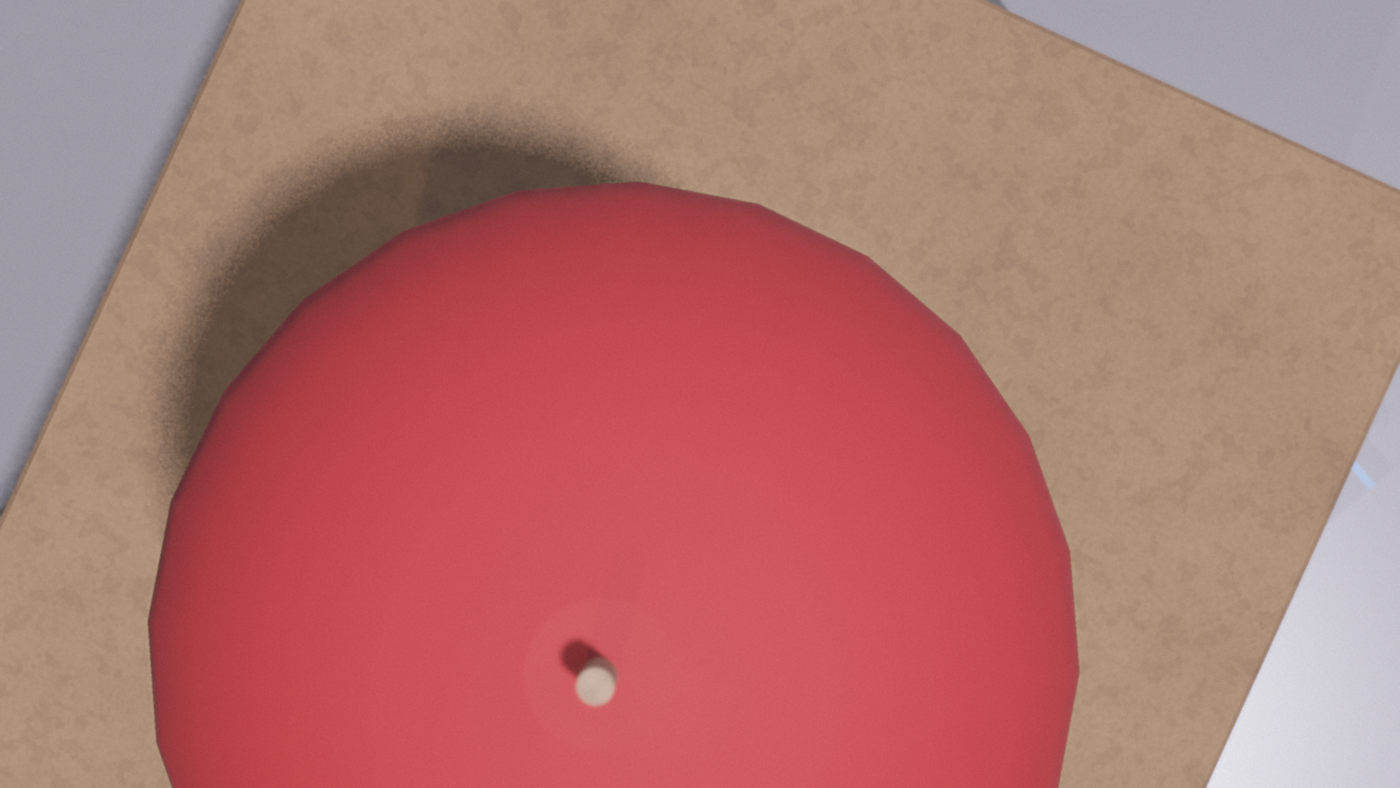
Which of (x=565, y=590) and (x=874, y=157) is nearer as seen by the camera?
(x=565, y=590)

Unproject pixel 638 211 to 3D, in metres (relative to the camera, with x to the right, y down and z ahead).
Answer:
(-0.005, -0.014, 0.225)

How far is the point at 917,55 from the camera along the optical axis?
38.6 centimetres

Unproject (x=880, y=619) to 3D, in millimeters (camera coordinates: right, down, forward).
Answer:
(13, 16, 209)

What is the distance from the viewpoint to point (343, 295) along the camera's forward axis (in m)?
0.225

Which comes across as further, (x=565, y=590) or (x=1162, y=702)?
(x=1162, y=702)

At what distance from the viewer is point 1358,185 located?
1.265 ft

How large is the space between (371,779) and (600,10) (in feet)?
0.640

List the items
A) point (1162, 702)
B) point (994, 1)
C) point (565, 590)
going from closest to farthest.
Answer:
1. point (565, 590)
2. point (1162, 702)
3. point (994, 1)

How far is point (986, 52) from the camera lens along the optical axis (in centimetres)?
38.6

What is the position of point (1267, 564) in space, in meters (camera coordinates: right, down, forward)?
(0.075, 0.023, 0.384)

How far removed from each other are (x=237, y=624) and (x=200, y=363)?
175 mm

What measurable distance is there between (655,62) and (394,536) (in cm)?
18.7

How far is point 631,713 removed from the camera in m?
0.204

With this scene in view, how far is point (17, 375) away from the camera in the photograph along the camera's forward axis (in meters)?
0.486

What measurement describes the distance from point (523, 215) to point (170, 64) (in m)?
0.275

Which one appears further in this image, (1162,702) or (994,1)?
(994,1)

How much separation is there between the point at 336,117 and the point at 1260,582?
5.42 inches

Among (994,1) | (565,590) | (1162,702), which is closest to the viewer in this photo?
(565,590)

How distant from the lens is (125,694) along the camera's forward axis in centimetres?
38.4

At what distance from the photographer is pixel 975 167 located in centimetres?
38.5

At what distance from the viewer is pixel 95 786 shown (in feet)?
1.259

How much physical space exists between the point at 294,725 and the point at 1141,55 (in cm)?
30.6
